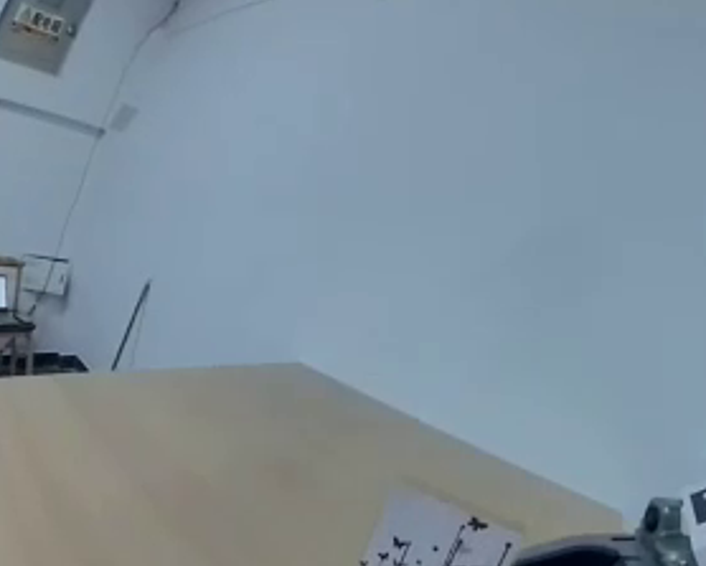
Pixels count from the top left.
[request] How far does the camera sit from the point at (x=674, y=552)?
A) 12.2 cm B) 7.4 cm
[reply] A) 12.2 cm
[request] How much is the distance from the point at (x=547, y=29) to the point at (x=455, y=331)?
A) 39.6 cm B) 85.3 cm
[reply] B) 85.3 cm
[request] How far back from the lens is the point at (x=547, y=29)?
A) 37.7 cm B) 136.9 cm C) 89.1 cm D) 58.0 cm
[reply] C) 89.1 cm
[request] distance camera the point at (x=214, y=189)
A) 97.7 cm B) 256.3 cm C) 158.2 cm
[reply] C) 158.2 cm
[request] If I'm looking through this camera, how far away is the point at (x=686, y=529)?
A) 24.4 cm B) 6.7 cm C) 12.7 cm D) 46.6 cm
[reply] C) 12.7 cm
